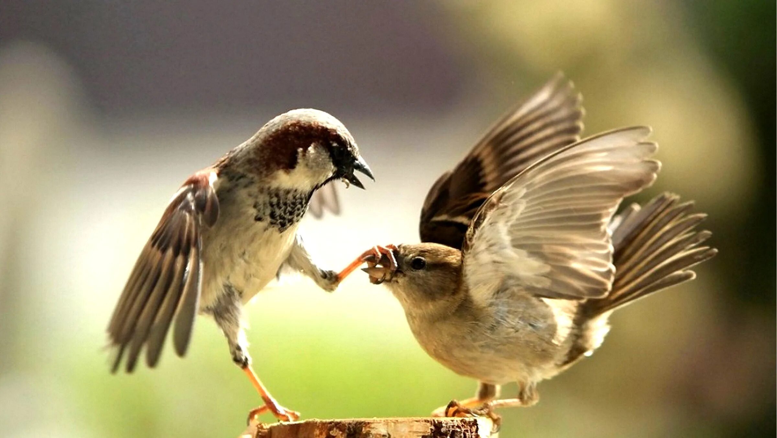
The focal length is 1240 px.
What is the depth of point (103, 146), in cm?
58.3
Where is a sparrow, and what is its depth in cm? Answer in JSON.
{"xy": [536, 249], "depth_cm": 41.3}
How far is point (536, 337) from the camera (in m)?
0.440
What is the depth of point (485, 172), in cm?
46.8
